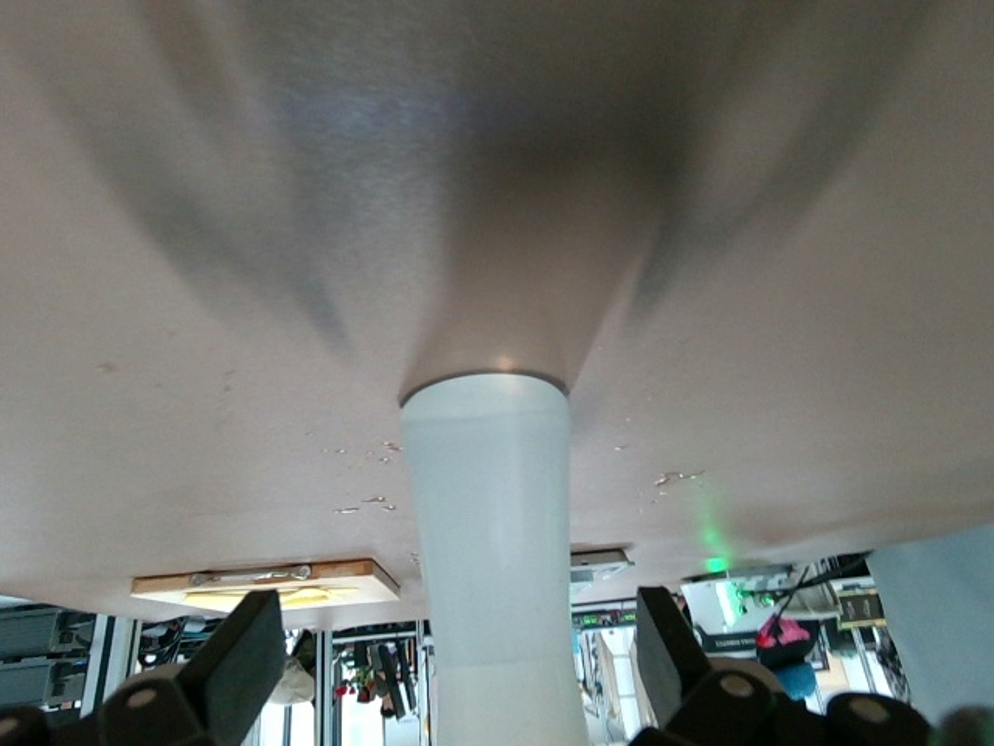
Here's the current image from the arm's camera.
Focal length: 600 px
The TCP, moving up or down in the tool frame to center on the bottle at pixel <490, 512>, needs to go 5 mm up.
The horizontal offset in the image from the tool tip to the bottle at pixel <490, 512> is 8 mm right.
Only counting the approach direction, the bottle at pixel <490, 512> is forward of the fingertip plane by 51 mm.
